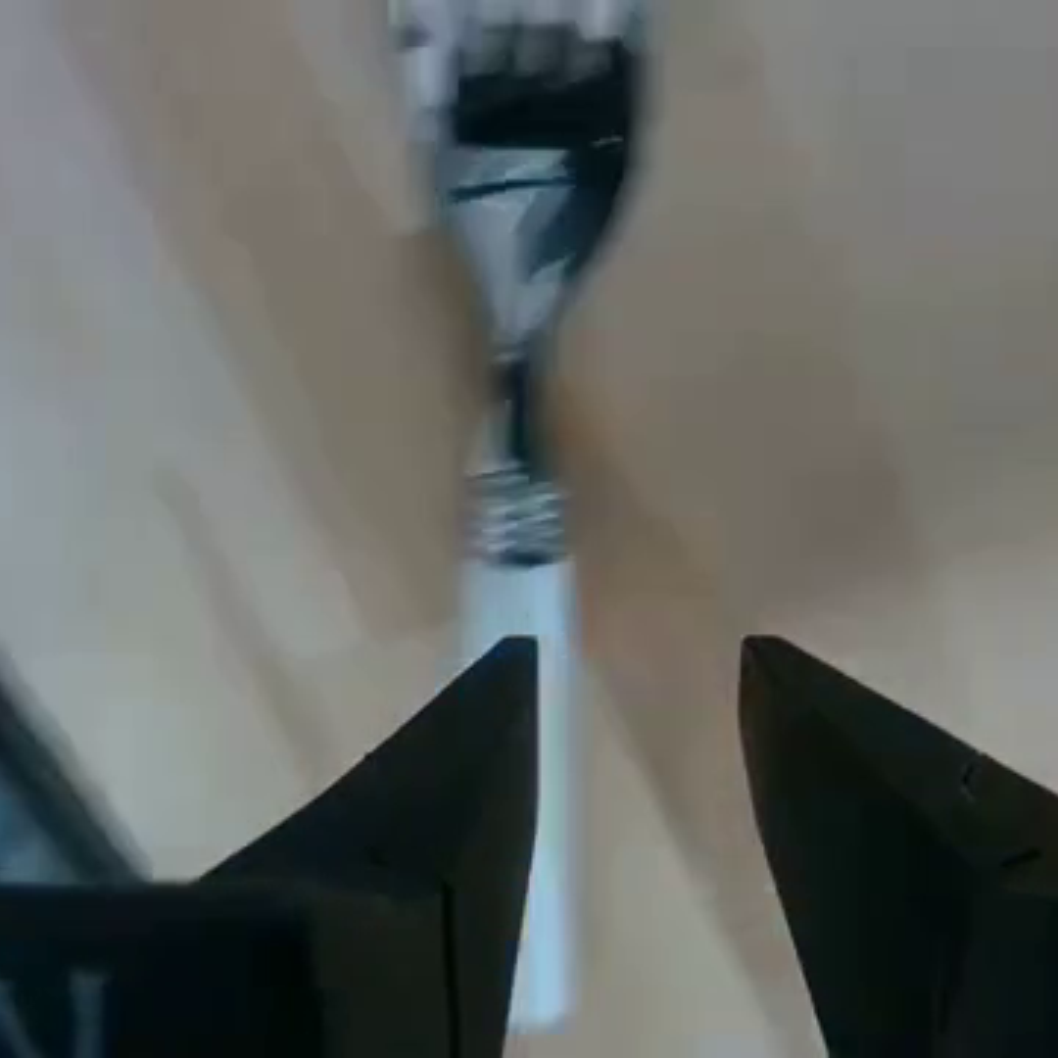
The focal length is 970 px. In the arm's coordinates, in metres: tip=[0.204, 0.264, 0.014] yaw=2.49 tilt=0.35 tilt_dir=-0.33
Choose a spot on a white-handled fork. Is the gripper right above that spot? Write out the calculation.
White-handled fork: pixel (521, 559)
Going straight down, the gripper lands at: (693, 627)
Gap right in the picture ~ -0.021 m
Gap up in the picture ~ 0.008 m
Picture right, in the arm's axes = (cos(yaw), sin(yaw)) = (cos(2.49), sin(2.49)) = (-0.795, 0.606)
Picture up, in the arm's axes = (-sin(yaw), cos(yaw)) = (-0.606, -0.795)
Move = gap right * picture right + gap up * picture up = -0.021 * (-0.795, 0.606) + 0.008 * (-0.606, -0.795) = (0.012, -0.019) m
Goal = tip + move = (0.204, 0.264) + (0.012, -0.019) = (0.216, 0.245) m
Distance to move = sqrt(0.012**2 + (-0.019)**2) = 0.022 m
Lined up (within 0.02 m)? 0.022 >= 0.02, so no
